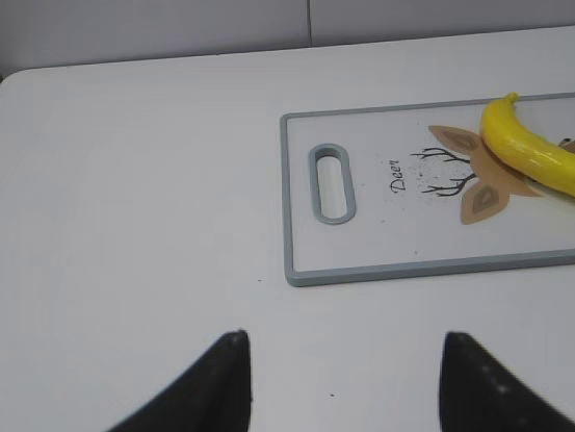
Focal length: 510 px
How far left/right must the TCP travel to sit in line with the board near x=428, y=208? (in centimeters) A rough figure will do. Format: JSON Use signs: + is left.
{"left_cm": -8}
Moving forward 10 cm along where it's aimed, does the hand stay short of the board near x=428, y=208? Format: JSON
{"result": true}
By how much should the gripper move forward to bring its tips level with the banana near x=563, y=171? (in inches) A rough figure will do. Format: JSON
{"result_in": 14}
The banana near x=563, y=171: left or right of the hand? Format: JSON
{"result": "right"}
